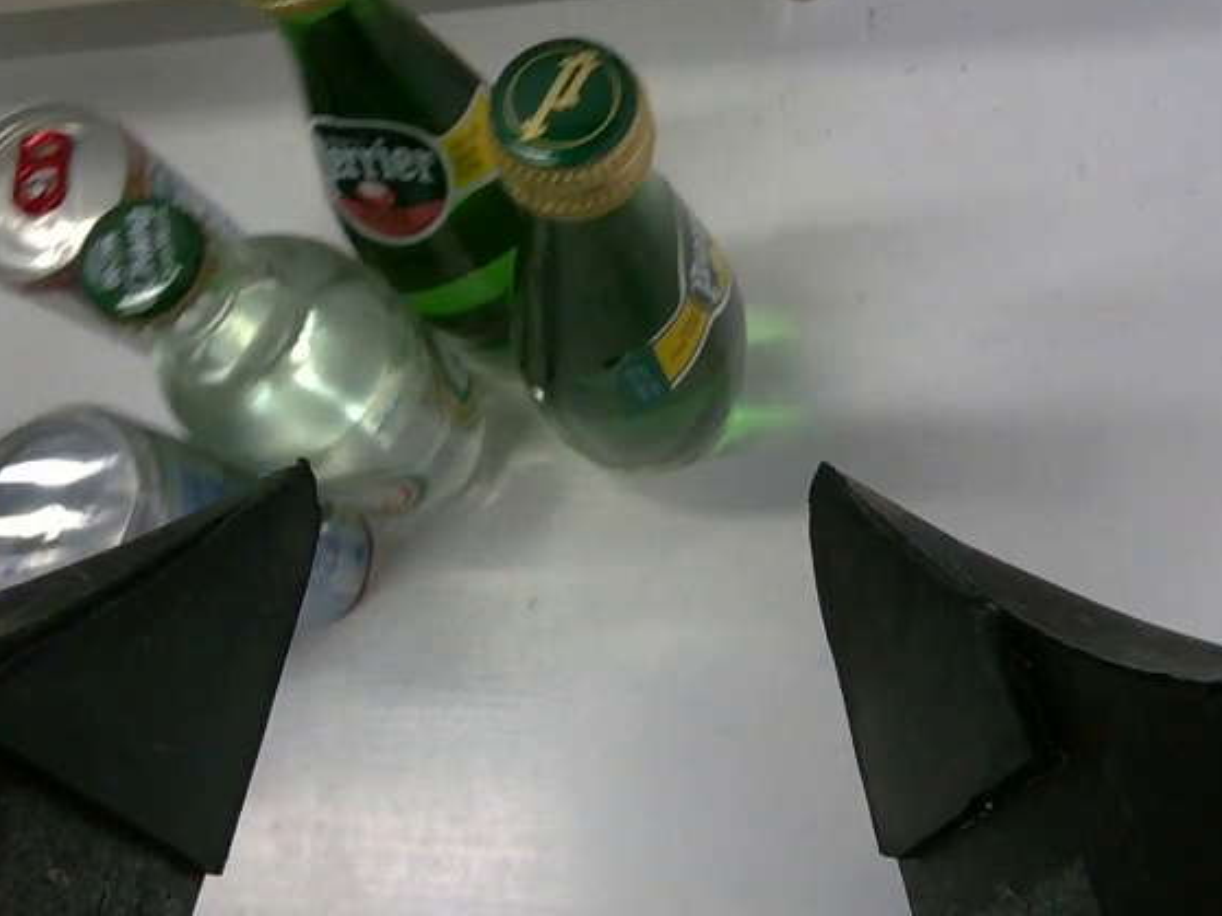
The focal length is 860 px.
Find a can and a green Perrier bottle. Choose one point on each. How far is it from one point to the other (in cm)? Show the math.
Can: pixel (51, 167), depth ≈ 21.9 cm
Green Perrier bottle: pixel (401, 108), depth ≈ 20.5 cm
Gap across the image ≈ 9.4 cm
Depth gap = 21.9 − 20.5 = 1.4 cm
Total distance = √(gap across the image² + depth gap²) = √(9.4² + 1.4²) = 9.5 cm
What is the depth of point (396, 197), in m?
0.225
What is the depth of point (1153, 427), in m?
0.289
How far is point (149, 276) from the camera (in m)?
0.167
